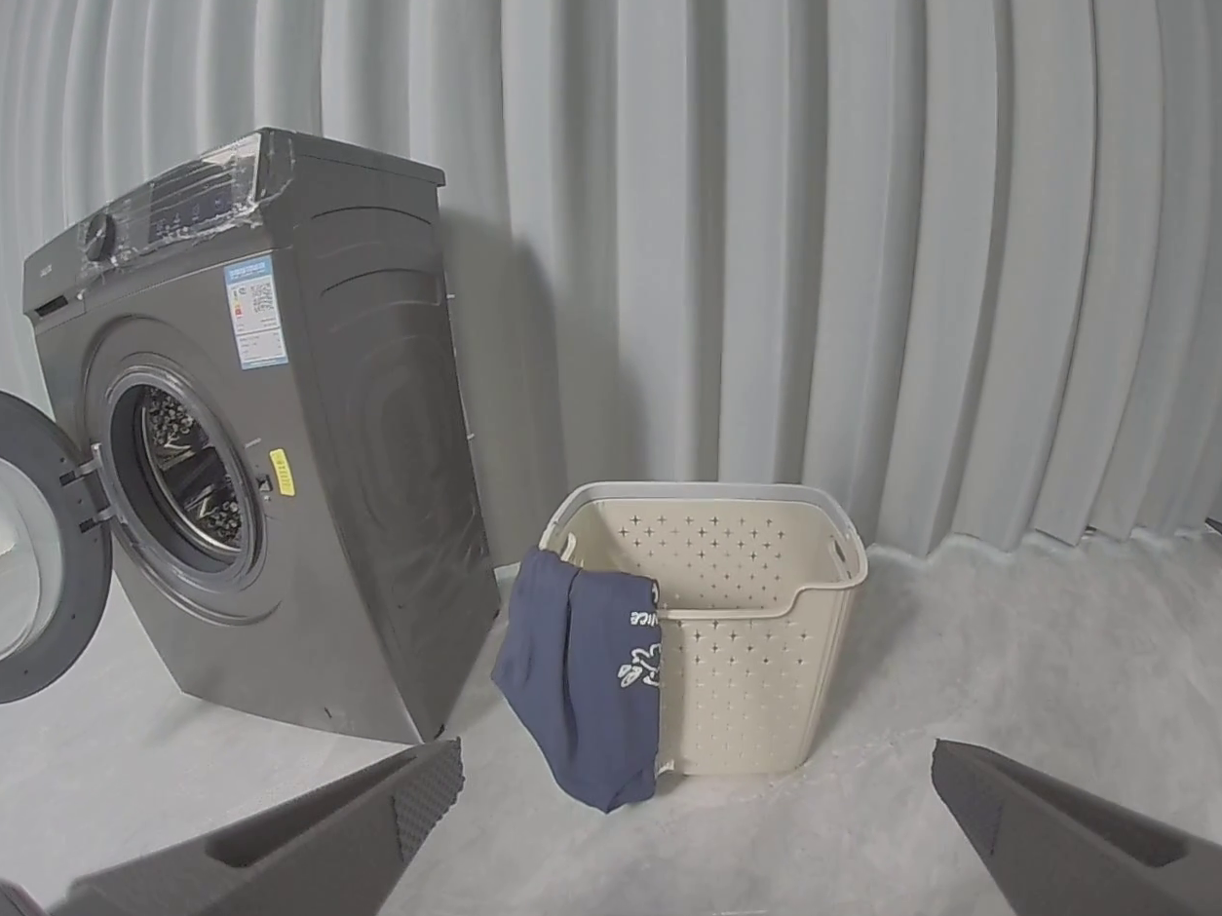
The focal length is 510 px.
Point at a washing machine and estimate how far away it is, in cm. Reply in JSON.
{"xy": [250, 443], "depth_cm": 47.1}
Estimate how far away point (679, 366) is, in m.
0.960
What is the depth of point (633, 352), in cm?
100.9
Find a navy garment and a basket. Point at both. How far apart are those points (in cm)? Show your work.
Navy garment: pixel (576, 667), depth: about 52.2 cm
Basket: pixel (757, 568), depth: about 79.5 cm
Gap across the image: about 24.1 cm
Depth gap = 79.5 - 52.2 = 27.3 cm
Total distance = sqrt(gap across the image^2 + depth gap^2) = sqrt(24.1^2 + 27.3^2) = 36.4 cm
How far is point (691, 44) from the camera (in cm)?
69.1
